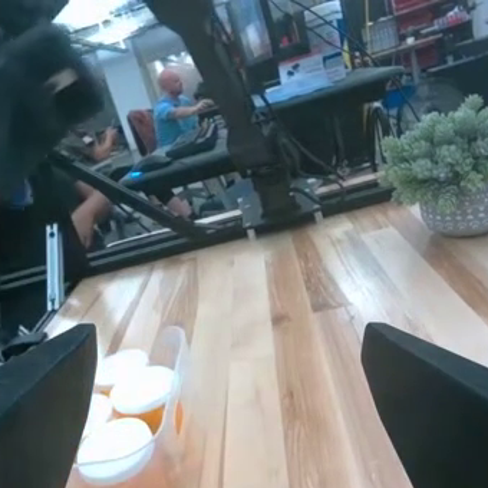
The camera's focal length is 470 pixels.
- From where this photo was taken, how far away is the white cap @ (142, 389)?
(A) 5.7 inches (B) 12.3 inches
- B
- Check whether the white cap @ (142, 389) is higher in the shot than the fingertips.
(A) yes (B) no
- B
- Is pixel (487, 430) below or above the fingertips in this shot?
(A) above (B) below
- B
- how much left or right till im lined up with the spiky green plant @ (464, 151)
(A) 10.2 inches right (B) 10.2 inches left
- A
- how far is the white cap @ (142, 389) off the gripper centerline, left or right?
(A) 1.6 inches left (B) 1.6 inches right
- A
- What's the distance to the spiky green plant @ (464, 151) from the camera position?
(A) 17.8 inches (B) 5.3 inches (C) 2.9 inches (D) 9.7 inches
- A
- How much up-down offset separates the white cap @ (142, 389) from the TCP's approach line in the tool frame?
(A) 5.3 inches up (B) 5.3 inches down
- B
